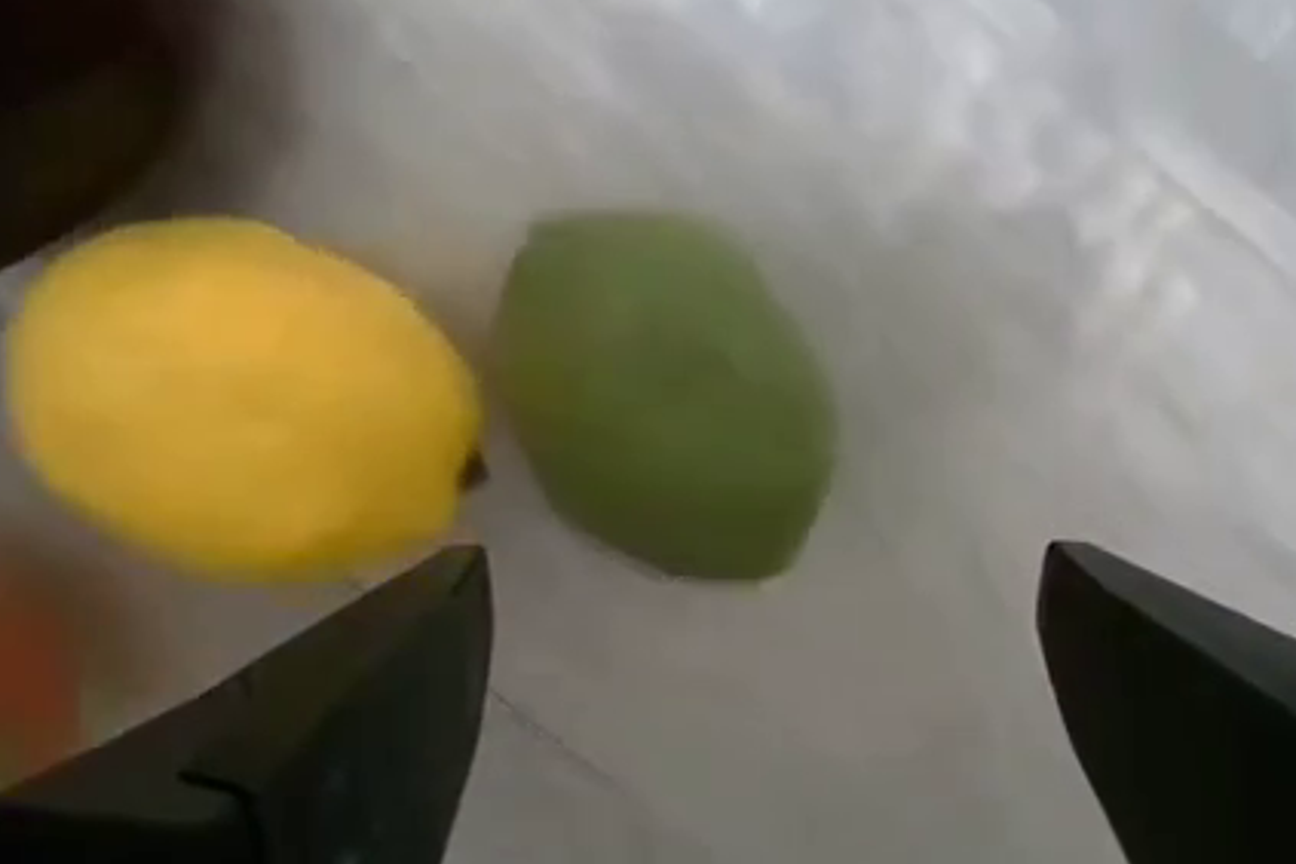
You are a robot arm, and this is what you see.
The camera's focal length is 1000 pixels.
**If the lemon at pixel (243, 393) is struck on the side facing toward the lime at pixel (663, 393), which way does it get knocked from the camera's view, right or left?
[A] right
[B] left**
B

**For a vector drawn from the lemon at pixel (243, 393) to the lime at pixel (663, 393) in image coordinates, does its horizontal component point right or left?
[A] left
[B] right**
B

